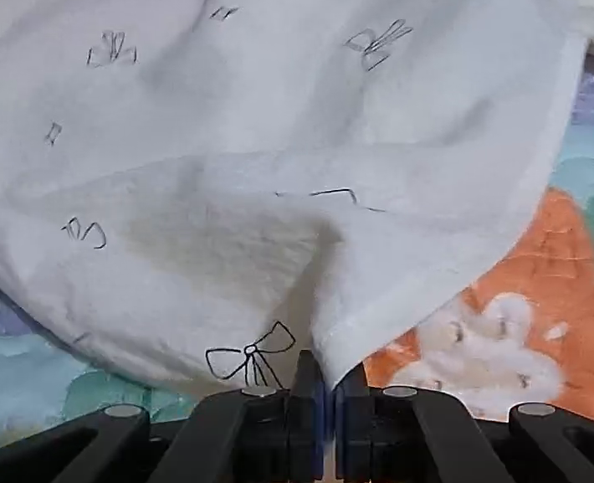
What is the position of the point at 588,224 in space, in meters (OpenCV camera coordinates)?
(0.114, -0.006, 0.227)

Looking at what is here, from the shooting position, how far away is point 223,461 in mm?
79

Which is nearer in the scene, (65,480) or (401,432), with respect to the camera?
(65,480)

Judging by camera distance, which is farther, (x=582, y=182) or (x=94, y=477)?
(x=582, y=182)

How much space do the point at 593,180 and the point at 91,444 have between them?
0.225 m

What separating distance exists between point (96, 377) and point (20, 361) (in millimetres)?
35

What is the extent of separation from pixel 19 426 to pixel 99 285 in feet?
0.194

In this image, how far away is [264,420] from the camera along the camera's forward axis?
0.101 m

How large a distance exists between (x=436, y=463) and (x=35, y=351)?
0.547 ft

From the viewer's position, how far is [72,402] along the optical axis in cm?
19.3

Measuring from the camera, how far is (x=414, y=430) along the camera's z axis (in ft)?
0.310

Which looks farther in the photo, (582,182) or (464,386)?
(582,182)

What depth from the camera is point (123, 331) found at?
0.183m

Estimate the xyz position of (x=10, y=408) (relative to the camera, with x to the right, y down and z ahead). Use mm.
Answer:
(-100, 58, 197)

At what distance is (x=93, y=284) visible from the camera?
19.1 centimetres

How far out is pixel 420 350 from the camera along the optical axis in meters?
0.202

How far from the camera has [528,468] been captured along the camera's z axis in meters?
0.080

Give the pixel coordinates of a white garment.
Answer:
[204,46]
